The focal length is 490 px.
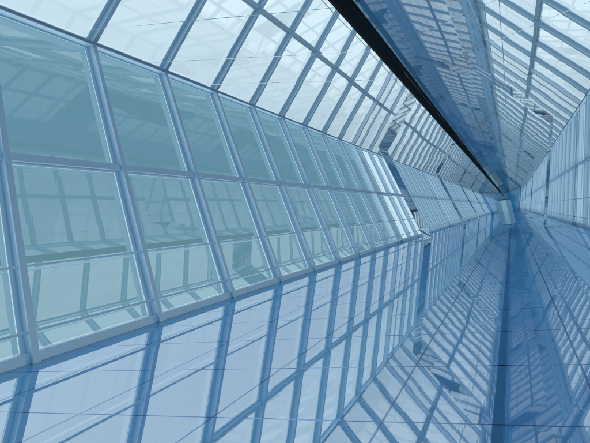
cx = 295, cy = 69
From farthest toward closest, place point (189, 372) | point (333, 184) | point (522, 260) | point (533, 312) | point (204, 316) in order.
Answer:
point (333, 184), point (522, 260), point (204, 316), point (533, 312), point (189, 372)

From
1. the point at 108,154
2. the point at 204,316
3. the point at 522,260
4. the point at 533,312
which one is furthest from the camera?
the point at 108,154

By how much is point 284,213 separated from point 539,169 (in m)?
19.6

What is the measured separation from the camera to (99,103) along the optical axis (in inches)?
319

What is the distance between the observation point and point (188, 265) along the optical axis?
38587 millimetres

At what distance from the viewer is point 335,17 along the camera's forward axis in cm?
648

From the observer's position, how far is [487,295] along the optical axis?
5718 mm

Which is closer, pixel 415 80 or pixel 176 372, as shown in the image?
pixel 176 372

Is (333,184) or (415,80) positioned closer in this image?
(415,80)

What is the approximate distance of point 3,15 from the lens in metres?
7.16

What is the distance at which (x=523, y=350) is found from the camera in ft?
11.2

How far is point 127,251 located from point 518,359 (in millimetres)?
45269

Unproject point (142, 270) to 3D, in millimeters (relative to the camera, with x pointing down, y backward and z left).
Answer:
(2902, -7034, 2206)

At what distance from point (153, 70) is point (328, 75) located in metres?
3.62

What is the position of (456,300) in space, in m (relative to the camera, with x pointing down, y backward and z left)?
(2.68, -5.66, -1.88)

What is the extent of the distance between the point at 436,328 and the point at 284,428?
2.30 meters

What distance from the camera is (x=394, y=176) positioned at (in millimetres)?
22550

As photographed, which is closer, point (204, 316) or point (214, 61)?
point (204, 316)

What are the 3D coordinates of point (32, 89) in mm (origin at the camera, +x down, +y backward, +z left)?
(2121, -52310, 28143)

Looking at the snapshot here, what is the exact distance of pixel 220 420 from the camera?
109 inches

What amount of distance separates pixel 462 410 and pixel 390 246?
18.0 metres

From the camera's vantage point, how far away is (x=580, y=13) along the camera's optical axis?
29.8 feet

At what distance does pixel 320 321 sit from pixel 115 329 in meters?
2.62
